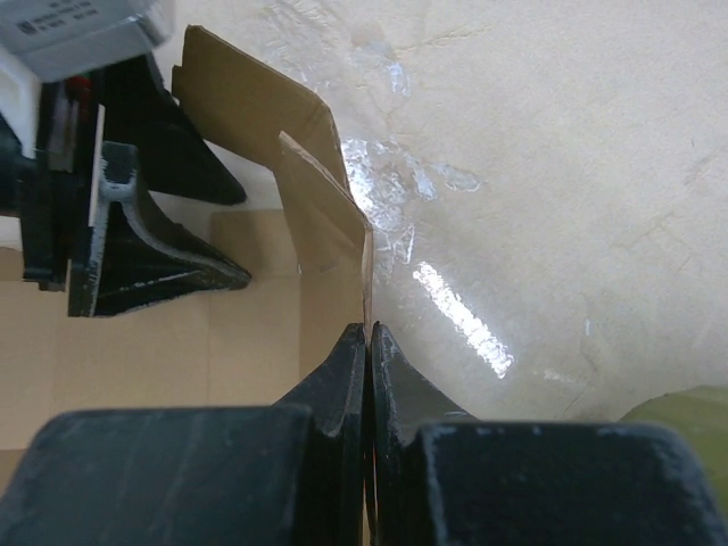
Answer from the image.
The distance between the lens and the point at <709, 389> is 23.0 cm.
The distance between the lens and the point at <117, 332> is 27.5 cm.
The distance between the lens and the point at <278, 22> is 29.2 cm.
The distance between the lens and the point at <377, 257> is 27.4 cm.
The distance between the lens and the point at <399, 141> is 27.9 cm.
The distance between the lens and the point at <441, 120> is 27.9 cm.
